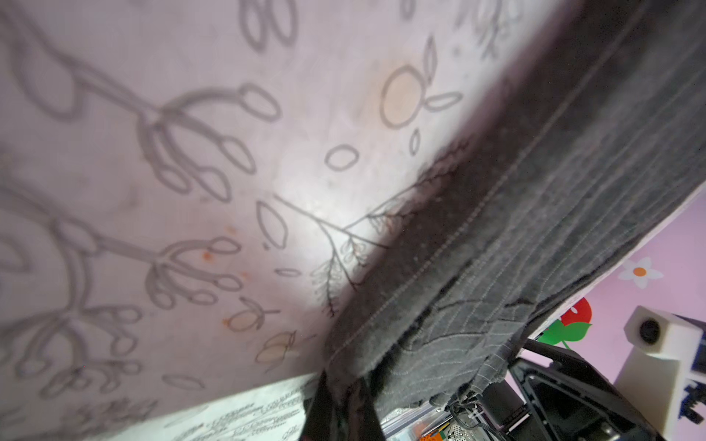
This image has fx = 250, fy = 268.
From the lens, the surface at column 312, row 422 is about 65 mm away.
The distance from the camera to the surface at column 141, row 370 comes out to 50 mm.
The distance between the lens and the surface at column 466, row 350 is 125 mm.
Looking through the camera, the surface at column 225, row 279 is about 44 mm away.
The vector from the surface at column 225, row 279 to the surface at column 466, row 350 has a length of 125 mm.
